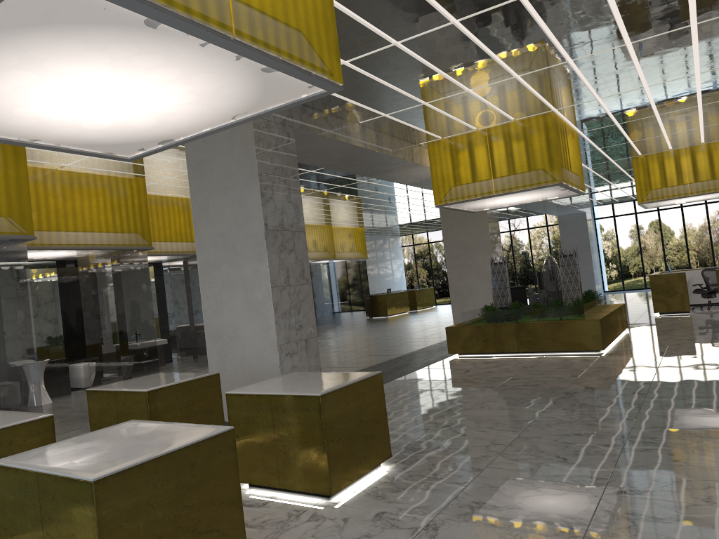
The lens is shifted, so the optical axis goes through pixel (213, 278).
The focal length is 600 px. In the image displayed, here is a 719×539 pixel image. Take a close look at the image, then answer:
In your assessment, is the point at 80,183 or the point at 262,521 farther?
the point at 80,183

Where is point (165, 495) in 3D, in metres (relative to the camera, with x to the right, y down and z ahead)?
(-0.36, 1.61, 4.43)

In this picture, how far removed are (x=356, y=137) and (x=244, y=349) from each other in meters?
5.91

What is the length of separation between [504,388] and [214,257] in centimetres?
605

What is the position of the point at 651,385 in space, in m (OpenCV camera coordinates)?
(7.52, 1.84, 10.29)

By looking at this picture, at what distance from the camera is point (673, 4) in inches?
350

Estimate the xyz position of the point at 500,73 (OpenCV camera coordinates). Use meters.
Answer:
(5.37, -3.83, 11.19)

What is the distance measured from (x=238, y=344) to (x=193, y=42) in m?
7.05

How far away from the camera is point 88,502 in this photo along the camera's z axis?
398 cm

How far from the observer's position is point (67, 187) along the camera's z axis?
14858mm

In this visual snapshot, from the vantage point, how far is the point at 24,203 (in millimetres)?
12076

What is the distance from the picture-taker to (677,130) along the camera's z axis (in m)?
18.1

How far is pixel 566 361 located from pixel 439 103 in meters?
6.58

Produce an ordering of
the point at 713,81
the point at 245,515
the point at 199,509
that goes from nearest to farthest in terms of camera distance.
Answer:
the point at 199,509 → the point at 245,515 → the point at 713,81

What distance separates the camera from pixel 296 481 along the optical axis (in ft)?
21.3

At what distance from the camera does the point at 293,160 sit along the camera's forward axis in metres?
11.3

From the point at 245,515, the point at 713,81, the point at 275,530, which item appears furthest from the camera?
the point at 713,81

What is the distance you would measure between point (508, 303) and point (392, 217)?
17221mm

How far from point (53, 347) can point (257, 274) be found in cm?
843

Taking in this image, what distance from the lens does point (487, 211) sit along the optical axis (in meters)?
21.0

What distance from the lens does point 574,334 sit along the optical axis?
1459 centimetres

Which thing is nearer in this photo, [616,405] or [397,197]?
[616,405]

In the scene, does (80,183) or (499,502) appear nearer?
(499,502)
